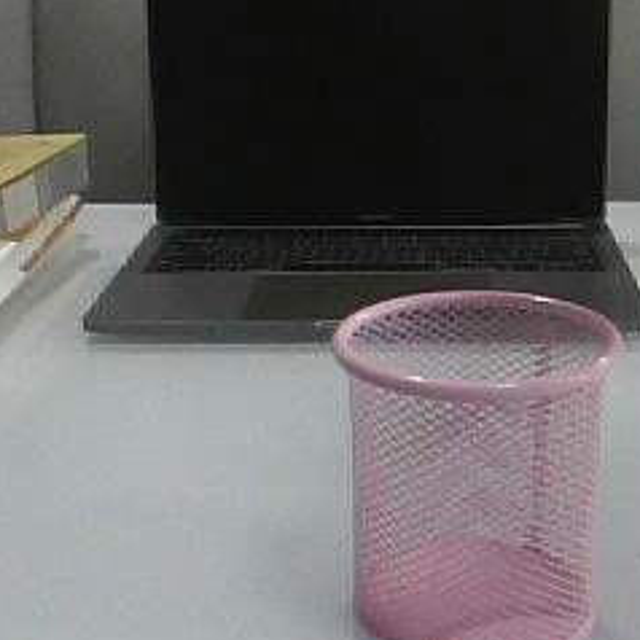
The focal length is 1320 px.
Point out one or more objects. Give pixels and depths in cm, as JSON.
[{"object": "dark grey laptop", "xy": [350, 100], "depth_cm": 87.1}]
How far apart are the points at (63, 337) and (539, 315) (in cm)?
34.4
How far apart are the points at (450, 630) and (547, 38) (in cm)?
55.9
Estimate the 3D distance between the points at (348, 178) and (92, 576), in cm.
47.4
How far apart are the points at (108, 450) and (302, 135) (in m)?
0.375
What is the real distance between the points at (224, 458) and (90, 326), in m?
0.183
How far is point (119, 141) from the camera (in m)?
1.224
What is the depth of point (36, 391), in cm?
63.0
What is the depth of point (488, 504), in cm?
39.1
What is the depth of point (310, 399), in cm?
62.8
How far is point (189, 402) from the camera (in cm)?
62.2
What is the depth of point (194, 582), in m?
0.470
